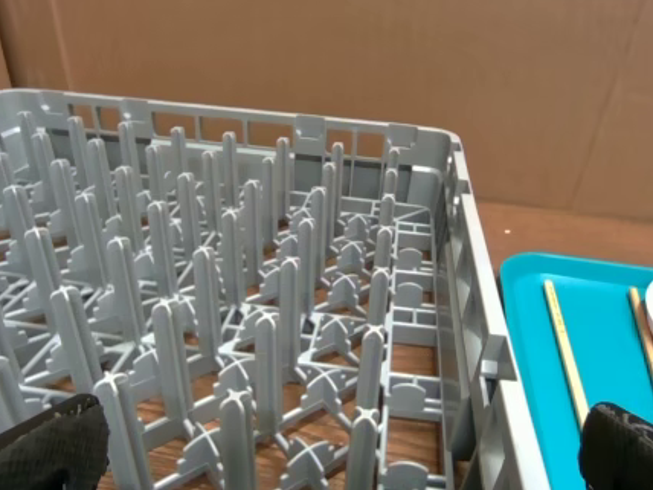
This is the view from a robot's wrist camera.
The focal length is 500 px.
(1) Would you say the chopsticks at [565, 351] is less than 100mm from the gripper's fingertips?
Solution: no
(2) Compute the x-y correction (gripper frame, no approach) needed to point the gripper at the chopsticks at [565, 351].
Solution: 161mm right, then 156mm down
